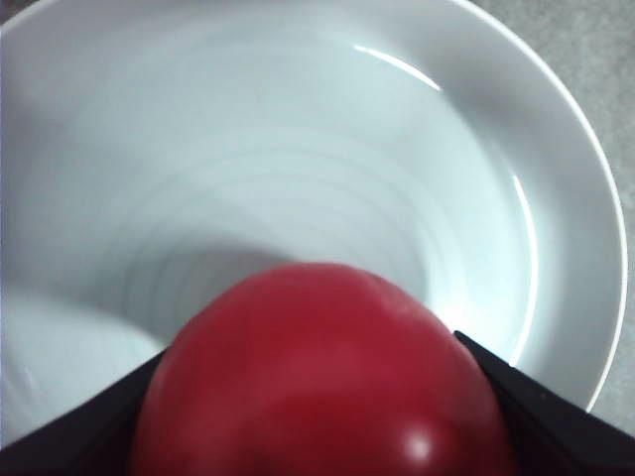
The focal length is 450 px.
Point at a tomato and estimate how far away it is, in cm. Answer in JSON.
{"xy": [314, 371], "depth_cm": 6.9}
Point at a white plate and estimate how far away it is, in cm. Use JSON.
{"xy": [194, 146], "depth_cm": 11.4}
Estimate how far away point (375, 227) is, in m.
0.127
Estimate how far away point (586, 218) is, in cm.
12.0
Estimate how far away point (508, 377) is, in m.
0.095
